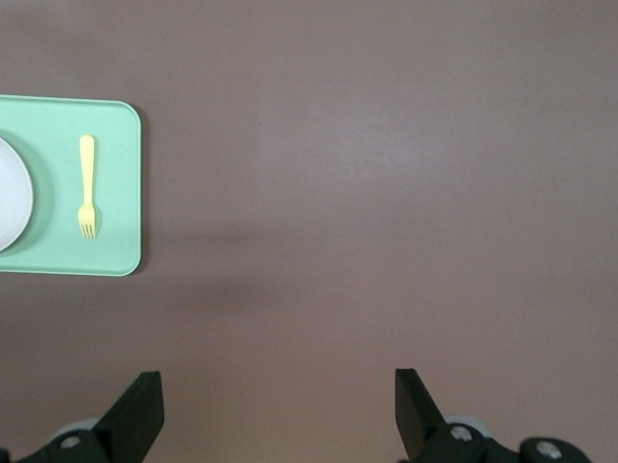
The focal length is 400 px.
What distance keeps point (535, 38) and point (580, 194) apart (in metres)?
0.251

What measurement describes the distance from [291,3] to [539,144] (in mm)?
435

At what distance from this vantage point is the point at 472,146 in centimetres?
61.1

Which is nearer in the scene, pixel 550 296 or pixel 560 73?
pixel 560 73

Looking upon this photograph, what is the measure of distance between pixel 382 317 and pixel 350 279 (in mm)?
82

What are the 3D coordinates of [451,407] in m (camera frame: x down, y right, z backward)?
(0.298, 0.241, -0.666)

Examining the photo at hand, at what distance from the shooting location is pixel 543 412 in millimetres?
672

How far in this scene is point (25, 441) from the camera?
0.654 metres

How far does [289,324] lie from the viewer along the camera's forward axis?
64.0cm

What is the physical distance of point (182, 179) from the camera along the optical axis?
60.5cm

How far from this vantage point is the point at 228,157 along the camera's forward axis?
603 millimetres

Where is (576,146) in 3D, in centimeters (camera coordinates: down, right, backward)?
(-13.2, 41.7, -61.5)

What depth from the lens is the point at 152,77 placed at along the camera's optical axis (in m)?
0.584

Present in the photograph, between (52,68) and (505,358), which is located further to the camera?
(505,358)

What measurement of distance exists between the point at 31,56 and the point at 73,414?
1.869 ft

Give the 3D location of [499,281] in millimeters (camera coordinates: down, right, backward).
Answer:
(81, 308, -640)

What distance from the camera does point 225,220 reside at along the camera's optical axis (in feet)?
2.019

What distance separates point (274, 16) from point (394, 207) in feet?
1.105

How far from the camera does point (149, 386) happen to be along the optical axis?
0.445 feet

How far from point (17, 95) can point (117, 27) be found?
0.589ft

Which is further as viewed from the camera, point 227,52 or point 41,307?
point 41,307
